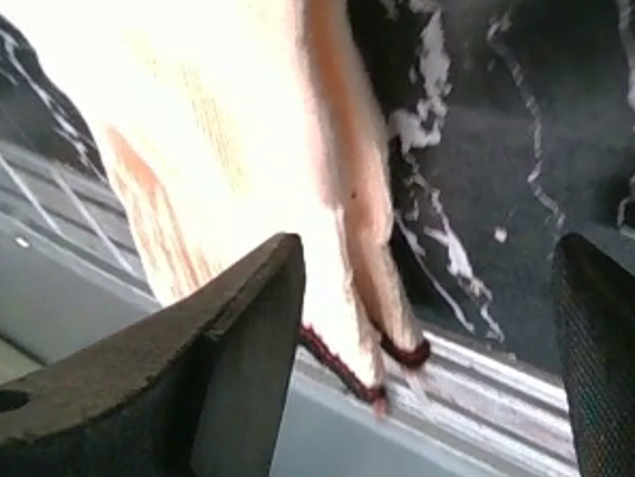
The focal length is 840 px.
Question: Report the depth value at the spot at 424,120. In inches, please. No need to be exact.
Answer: Maybe 6 inches.

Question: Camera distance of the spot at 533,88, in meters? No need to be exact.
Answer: Estimated at 0.13 meters.

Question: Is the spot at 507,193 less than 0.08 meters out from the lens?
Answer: no

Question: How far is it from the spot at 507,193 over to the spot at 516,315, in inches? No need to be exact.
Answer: The distance is about 2 inches.

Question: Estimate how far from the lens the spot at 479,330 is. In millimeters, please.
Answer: About 215 millimeters from the camera.

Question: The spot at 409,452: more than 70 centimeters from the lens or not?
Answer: no

